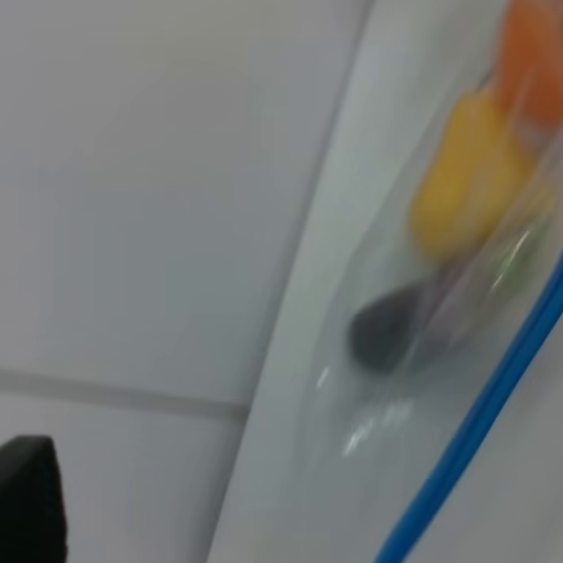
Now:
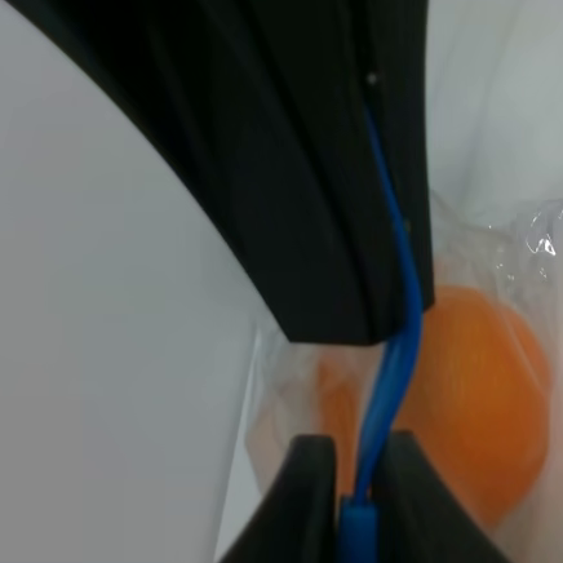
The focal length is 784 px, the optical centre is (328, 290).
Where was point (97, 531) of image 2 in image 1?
[240, 176]
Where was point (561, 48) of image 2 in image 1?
out of view
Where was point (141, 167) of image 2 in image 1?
out of view
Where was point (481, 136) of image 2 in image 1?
out of view
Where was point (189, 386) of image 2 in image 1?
[305, 78]
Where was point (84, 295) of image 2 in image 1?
out of view
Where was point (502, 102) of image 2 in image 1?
out of view
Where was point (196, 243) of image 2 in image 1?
out of view
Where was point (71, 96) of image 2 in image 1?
out of view
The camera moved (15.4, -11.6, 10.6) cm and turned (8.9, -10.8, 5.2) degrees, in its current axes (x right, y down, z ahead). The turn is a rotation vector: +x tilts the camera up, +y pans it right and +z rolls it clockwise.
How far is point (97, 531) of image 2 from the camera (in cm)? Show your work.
Match in image 1: (240, 176)
Lens distortion: small
With the camera's turn undone = (240, 176) rotated by (-8.9, 10.8, -5.2) degrees = (384, 301)
Disparity in x = 384 - 97 = 287 px
Pixels from centre = 384 - 328 = 56 px
Depth = (focal length * move right - pixels from centre * move ahead) / disparity = (784 * 15.4 - 56 * 10.6) / 287 = (12073.6 - 593.6) / 287 = 11480 / 287 = 40.0 cm
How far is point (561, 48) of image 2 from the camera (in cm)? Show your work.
Match in image 1: out of view, so can't triangulate
Estimated depth: about 33.8 cm
